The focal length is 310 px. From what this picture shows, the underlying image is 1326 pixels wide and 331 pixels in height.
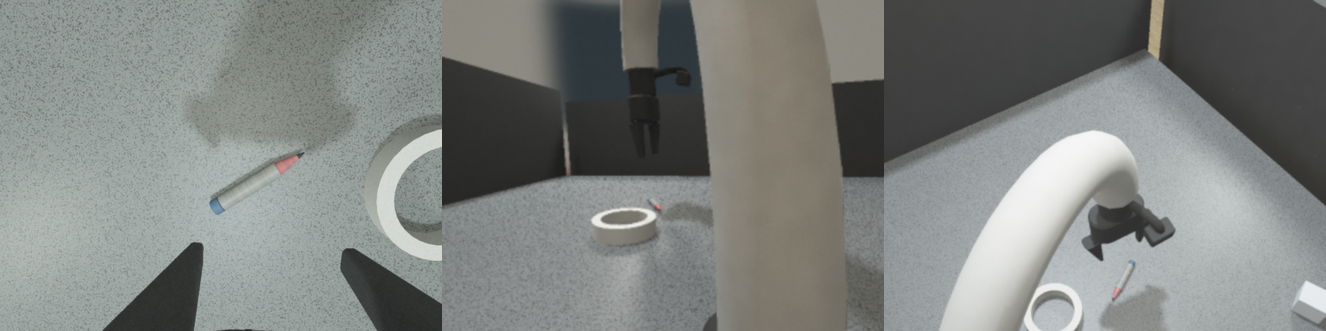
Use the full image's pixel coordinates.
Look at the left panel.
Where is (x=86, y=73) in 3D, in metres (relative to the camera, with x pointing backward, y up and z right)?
(-0.246, 0.073, -0.107)

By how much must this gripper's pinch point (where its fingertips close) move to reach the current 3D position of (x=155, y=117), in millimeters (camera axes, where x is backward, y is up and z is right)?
(-103, 83, -77)

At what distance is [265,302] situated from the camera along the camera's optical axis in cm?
27.6

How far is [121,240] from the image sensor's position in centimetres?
27.3

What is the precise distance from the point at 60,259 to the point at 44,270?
0.067 feet

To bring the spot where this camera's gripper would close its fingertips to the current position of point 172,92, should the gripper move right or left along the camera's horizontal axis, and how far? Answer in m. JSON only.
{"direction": "left", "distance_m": 0.063}

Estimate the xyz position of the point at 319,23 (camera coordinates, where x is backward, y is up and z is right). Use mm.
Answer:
(-229, 105, 73)

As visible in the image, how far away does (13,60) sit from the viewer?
0.812 feet

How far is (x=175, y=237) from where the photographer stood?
0.27 m

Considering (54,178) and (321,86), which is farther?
(54,178)

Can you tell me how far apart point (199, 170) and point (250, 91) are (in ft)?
0.25

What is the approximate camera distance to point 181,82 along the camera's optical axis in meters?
0.24

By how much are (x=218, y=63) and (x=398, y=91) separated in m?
0.14

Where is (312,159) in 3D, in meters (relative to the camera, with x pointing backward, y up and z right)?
(-0.249, 0.004, 0.074)

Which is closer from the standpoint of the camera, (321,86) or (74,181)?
(321,86)

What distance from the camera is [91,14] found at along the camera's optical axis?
0.778 ft

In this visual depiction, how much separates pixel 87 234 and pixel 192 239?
3.70 inches

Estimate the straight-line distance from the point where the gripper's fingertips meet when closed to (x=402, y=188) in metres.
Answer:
0.16

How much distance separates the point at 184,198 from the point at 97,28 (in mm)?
151

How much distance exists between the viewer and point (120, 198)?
0.27 meters

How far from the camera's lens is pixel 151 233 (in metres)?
0.27

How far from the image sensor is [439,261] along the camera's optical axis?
0.851 ft

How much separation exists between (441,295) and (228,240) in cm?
18.8
